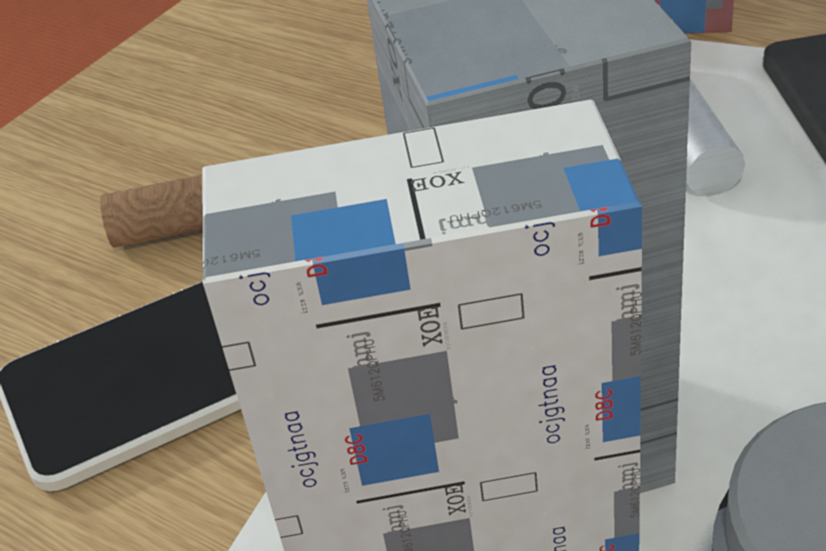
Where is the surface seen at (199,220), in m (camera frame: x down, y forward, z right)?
(-0.025, 0.562, -0.098)

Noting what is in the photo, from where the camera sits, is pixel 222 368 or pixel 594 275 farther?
pixel 222 368

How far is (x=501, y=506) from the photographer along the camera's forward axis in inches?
11.96

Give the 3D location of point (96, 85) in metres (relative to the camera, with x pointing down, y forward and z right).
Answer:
(-0.106, 0.691, -0.177)

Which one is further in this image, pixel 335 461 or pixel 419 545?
pixel 419 545

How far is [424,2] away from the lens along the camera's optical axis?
0.35 metres

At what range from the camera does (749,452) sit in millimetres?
313

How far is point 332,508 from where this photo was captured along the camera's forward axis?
0.30 m

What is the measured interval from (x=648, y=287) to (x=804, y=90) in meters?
0.26

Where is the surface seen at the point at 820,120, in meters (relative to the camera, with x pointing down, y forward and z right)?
(-0.071, 0.565, 0.187)

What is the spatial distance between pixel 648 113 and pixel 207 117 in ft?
1.21

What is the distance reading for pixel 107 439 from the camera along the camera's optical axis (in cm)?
47.0

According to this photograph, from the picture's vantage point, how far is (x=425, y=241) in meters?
0.25

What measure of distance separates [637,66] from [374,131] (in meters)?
0.32

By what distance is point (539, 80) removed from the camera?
313 millimetres

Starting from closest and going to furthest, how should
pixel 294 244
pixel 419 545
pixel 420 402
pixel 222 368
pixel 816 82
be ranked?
1. pixel 294 244
2. pixel 420 402
3. pixel 419 545
4. pixel 222 368
5. pixel 816 82

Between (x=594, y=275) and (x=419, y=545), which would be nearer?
(x=594, y=275)

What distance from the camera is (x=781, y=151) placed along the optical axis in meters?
0.57

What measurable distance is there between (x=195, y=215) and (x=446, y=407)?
0.31 meters

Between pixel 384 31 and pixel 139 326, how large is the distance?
0.22 meters

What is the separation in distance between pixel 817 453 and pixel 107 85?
491 millimetres

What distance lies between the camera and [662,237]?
0.36m

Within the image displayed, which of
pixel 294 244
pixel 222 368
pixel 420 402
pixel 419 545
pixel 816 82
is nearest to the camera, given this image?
pixel 294 244
